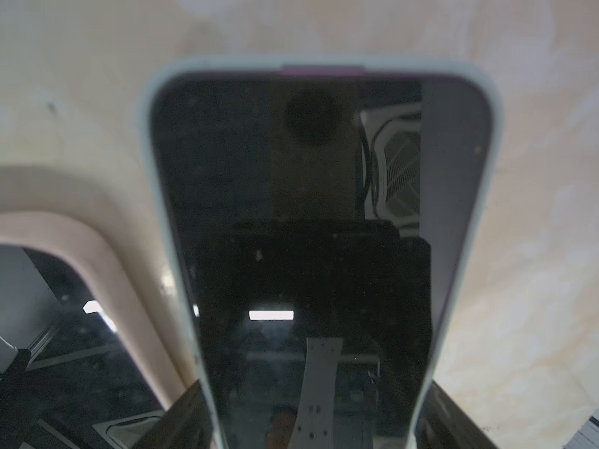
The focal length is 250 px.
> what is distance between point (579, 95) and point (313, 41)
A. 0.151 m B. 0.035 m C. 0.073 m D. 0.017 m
C.
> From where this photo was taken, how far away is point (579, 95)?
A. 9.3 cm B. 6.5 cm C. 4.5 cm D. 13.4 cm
B.
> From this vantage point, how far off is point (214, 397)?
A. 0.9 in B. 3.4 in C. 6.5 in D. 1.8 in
B.
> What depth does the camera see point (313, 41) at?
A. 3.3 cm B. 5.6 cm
B.
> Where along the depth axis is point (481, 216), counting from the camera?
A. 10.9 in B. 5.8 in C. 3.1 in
C.
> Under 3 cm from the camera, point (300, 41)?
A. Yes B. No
B.
